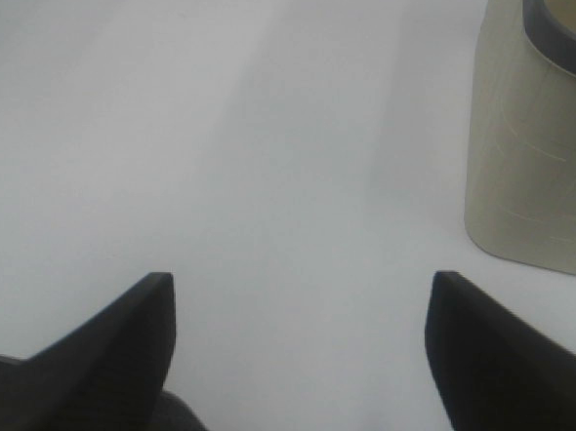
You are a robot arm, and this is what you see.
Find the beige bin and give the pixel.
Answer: (541, 158)
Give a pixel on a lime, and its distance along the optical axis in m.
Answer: Not in the image.
